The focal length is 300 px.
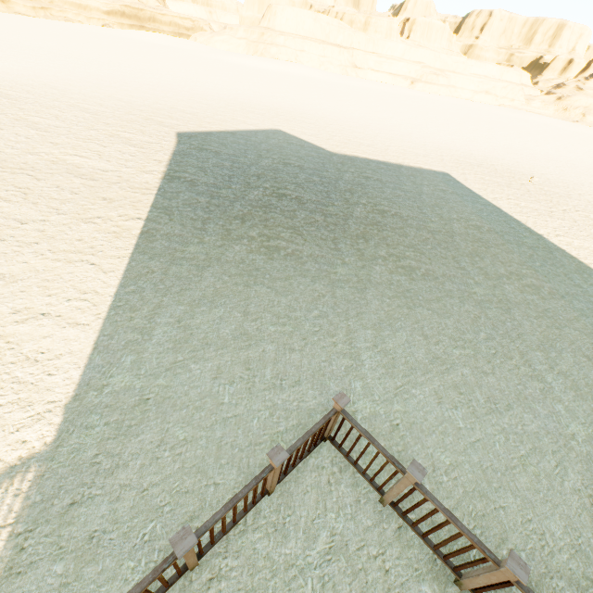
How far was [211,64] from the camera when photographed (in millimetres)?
43000

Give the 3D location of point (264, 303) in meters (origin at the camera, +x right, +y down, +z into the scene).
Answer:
(-0.66, 0.14, 6.13)

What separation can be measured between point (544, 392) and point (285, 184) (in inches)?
387

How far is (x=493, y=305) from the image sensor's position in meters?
7.39

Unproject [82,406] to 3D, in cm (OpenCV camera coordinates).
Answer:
(-289, 149, 401)

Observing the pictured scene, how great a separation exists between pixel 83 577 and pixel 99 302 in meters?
4.00

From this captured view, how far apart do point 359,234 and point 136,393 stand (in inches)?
287

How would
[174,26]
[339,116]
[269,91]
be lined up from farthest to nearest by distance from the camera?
[174,26], [269,91], [339,116]

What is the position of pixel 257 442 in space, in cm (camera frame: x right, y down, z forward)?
(-53, 197, 401)

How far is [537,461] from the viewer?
4.43 metres

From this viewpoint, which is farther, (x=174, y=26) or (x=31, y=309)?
(x=174, y=26)

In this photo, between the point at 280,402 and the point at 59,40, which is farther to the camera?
the point at 59,40

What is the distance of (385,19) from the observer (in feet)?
252

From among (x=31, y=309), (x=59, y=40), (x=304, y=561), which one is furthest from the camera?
(x=59, y=40)

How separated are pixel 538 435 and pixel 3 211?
12.0 meters

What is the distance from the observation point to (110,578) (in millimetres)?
2846

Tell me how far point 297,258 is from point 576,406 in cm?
627

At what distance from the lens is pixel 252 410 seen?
434 cm

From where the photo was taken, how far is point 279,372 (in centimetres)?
490

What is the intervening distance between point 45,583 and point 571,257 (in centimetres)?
1481

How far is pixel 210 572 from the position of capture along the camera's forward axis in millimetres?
2986

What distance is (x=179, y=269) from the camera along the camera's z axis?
6.54 meters

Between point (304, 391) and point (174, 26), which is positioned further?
point (174, 26)
